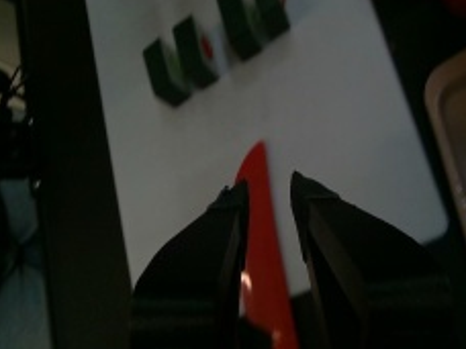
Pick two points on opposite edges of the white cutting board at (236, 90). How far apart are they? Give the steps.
True size ~ 27.4 cm
Opposite edges: (105, 113), (392, 65)
Size in pixels = sqrt((392 - 105)**2 + (113 - 65)**2) = 291 px
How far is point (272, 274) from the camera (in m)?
0.256
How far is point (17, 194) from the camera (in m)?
0.558
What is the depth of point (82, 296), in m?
0.312
